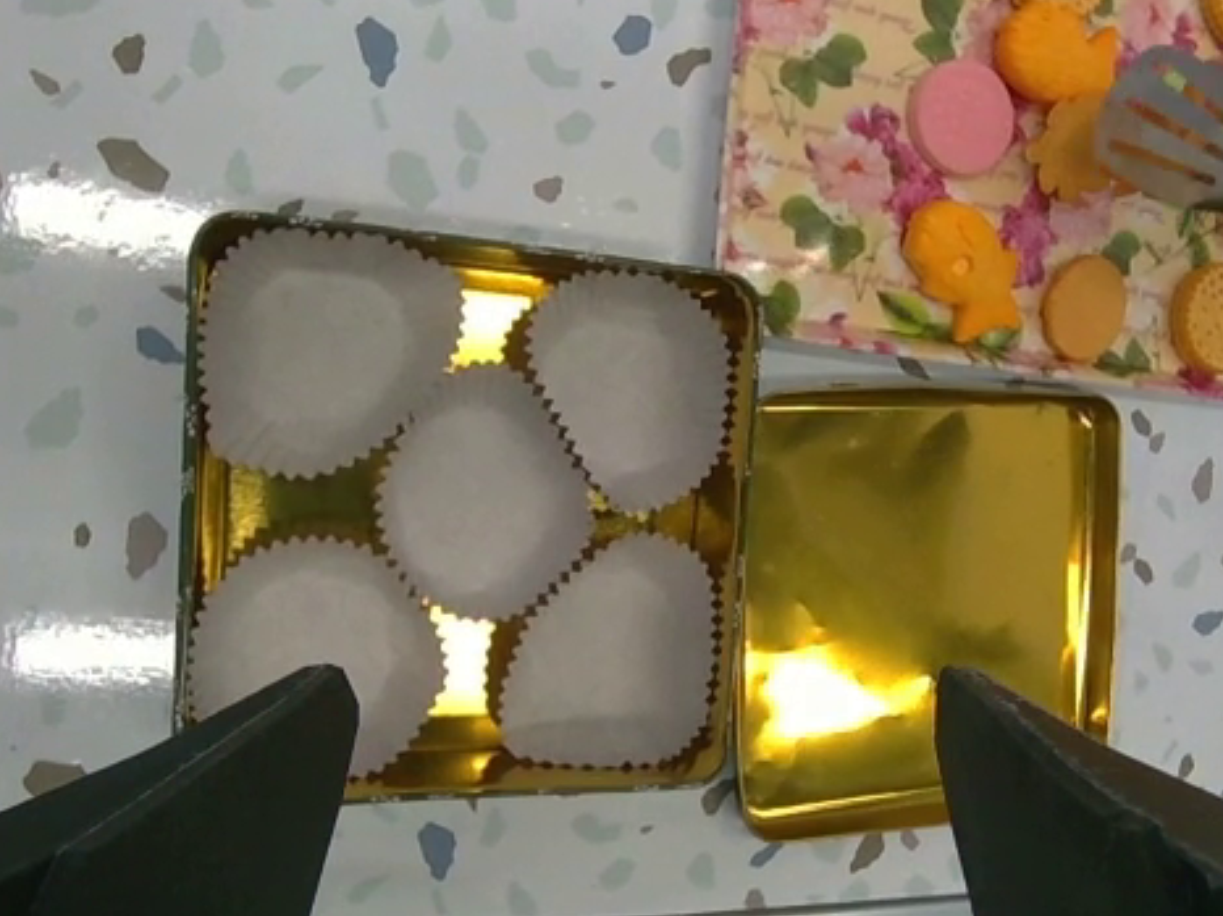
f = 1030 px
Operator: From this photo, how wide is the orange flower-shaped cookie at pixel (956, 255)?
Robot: Somewhere near 0.035 meters.
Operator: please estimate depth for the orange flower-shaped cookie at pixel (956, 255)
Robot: It's about 0.394 meters away.
